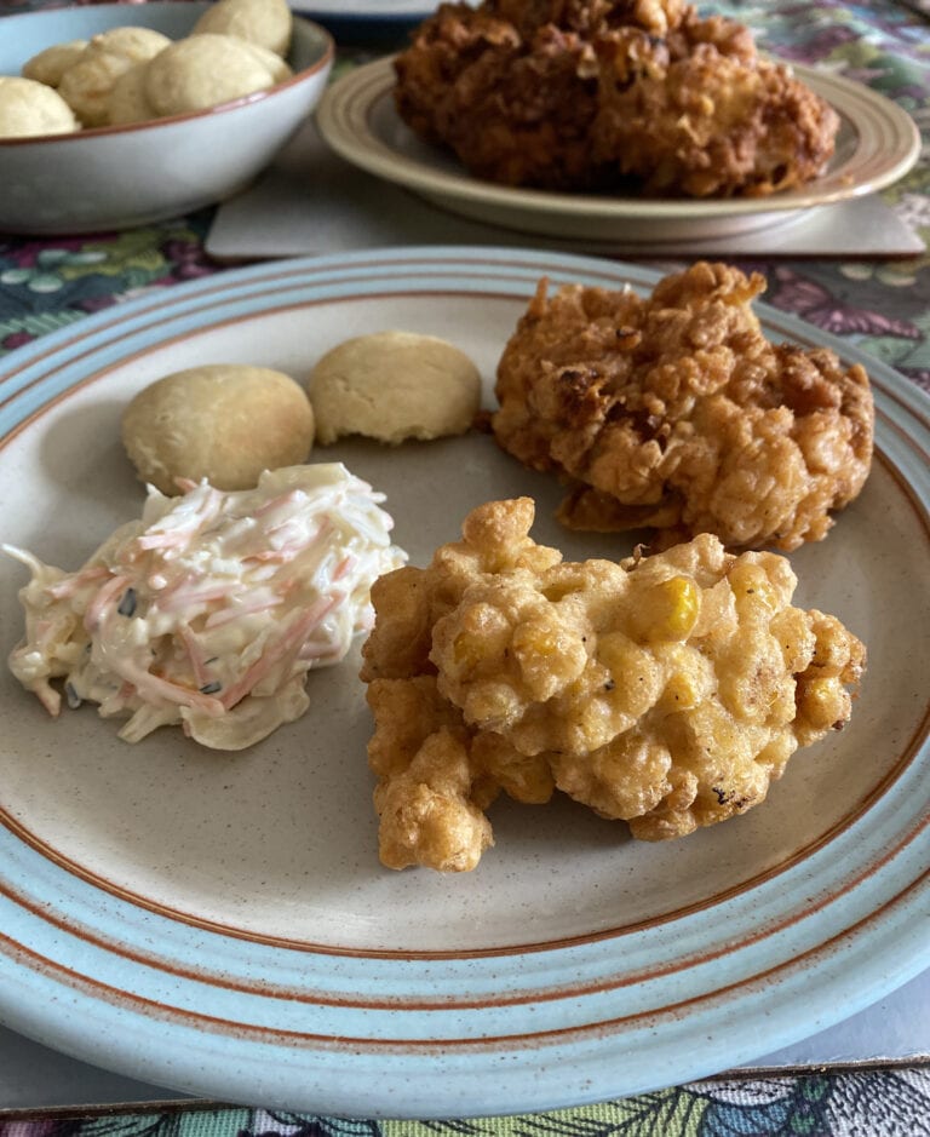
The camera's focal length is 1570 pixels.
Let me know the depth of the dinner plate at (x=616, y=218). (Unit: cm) About 54.9 centimeters.
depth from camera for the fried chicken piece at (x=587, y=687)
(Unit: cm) The depth is 34.6 centimeters.
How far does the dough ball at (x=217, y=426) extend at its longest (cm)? It measures roughly 5.5 centimeters.
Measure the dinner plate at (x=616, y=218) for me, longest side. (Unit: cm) Best guess, 20.6 centimeters.
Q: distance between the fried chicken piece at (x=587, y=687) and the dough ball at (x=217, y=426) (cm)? Best guess: 16.2 centimeters.
